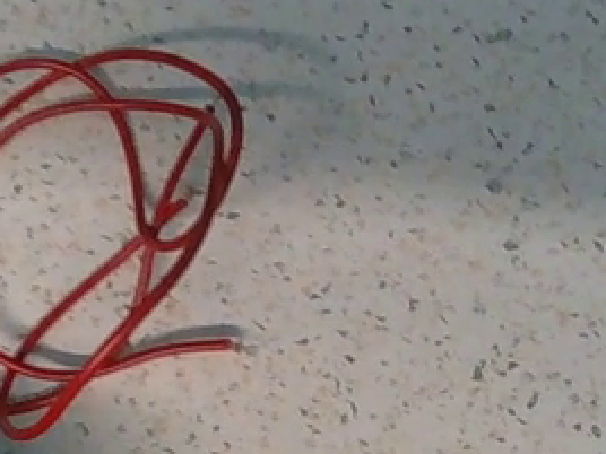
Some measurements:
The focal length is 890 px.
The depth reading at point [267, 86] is 266 mm.
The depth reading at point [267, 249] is 256 mm.
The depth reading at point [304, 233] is 257 mm.
